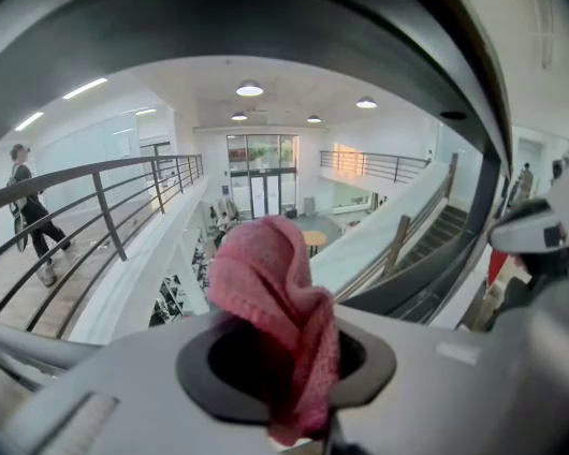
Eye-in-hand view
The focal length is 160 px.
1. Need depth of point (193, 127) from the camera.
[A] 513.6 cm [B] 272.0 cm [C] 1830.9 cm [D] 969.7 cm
[A] 513.6 cm
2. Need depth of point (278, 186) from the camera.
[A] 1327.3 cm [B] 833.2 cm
[B] 833.2 cm
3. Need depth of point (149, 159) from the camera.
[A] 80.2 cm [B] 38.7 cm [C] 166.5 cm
[C] 166.5 cm
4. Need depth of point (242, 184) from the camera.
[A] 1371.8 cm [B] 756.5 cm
[B] 756.5 cm
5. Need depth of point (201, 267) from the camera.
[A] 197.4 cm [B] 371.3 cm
[B] 371.3 cm
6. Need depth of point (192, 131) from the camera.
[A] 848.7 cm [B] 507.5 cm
[B] 507.5 cm
